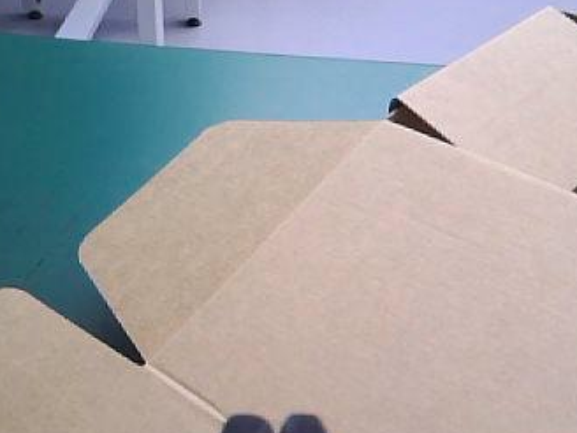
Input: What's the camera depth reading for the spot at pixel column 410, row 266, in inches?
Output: 15.7 inches
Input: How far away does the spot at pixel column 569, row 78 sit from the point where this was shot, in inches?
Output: 21.3 inches
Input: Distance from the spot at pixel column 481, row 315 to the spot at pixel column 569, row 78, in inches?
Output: 8.9 inches
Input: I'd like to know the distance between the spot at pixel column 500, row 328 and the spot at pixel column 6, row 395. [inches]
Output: 8.5 inches
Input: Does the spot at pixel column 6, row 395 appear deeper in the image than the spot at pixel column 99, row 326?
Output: No
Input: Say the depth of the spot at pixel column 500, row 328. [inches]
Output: 14.5 inches
